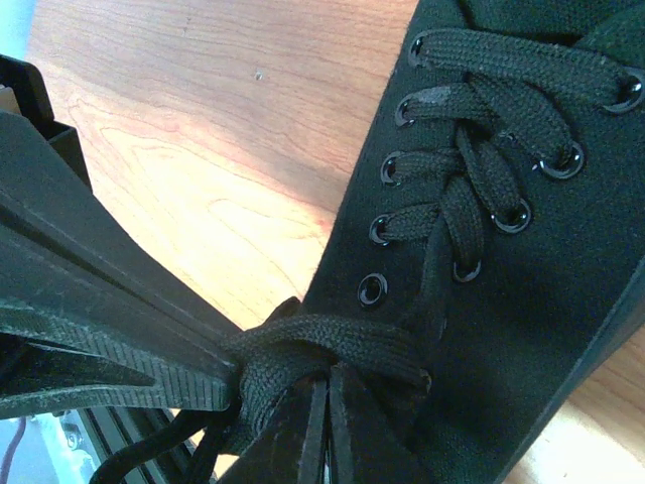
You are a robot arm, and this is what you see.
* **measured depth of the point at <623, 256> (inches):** 3
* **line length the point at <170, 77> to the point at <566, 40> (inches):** 10
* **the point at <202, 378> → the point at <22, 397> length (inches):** 2
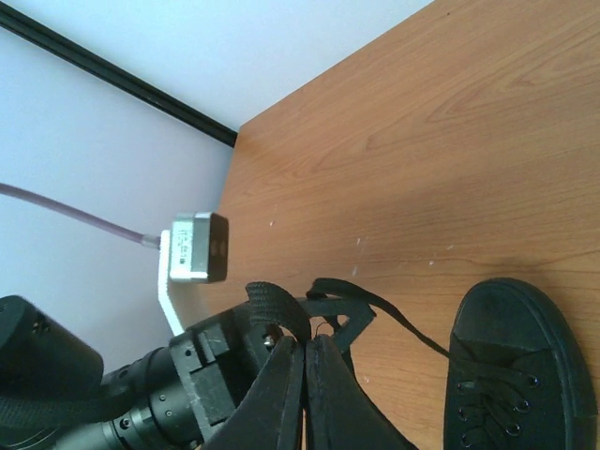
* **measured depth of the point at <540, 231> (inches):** 12
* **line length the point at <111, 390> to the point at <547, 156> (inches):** 15
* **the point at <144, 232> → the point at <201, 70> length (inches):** 14
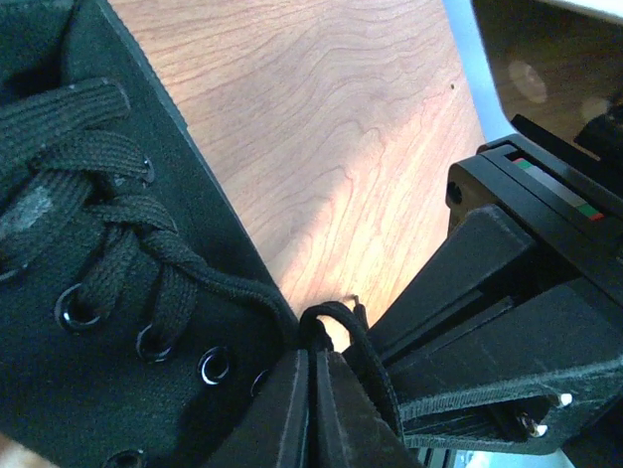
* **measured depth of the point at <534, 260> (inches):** 4
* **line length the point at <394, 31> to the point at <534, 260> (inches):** 12
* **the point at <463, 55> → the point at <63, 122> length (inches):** 20
